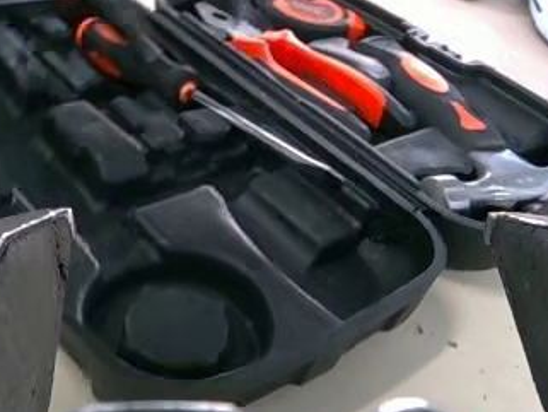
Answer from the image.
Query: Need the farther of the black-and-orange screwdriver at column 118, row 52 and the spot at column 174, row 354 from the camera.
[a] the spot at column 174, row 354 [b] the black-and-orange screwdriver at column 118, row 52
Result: [b] the black-and-orange screwdriver at column 118, row 52
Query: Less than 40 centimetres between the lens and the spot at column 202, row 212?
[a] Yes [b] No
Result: [a] Yes
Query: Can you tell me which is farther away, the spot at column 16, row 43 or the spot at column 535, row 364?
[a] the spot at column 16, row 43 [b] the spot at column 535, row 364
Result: [a] the spot at column 16, row 43
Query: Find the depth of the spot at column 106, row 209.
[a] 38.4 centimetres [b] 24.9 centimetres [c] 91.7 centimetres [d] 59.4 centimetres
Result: [b] 24.9 centimetres
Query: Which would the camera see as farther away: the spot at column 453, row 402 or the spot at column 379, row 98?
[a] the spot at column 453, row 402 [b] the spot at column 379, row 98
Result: [b] the spot at column 379, row 98
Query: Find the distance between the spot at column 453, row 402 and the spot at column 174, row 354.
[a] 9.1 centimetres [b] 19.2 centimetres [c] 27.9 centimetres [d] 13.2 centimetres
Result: [a] 9.1 centimetres
